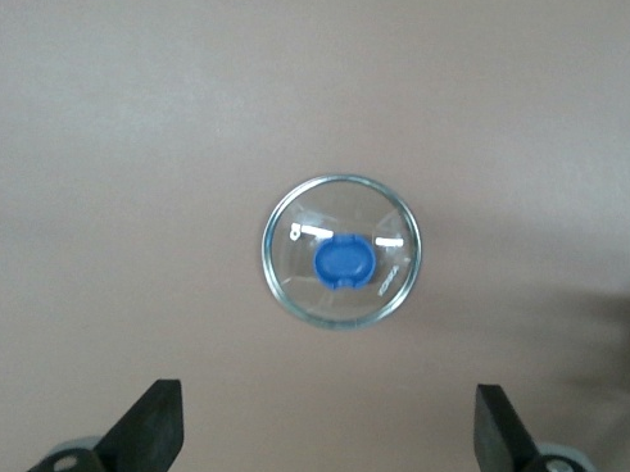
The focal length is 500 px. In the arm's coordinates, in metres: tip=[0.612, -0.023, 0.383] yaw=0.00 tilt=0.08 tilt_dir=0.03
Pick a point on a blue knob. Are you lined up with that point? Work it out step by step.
Blue knob: pixel (344, 258)
Going straight down, the gripper lands at: (325, 259)
Offset right in the image ≈ 0.019 m
Offset up in the image ≈ 0.001 m
Image right, in the arm's axes = (cos(yaw), sin(yaw)) = (cos(0.00), sin(0.00)) = (1.000, 0.000)
Image up, in the arm's axes = (-sin(yaw), cos(yaw)) = (0.000, 1.000)
Move = offset right × image right + offset up × image up = 0.019 × (1.000, 0.000) + 0.001 × (0.000, 1.000) = (0.019, 0.001) m
New position = tip + move = (0.612, -0.023) + (0.019, 0.001) = (0.631, -0.022) m
Length of the move = √(0.019² + 0.001²) = 0.019 m
Lined up (within 0.02 m)? 0.019 < 0.02, so yes
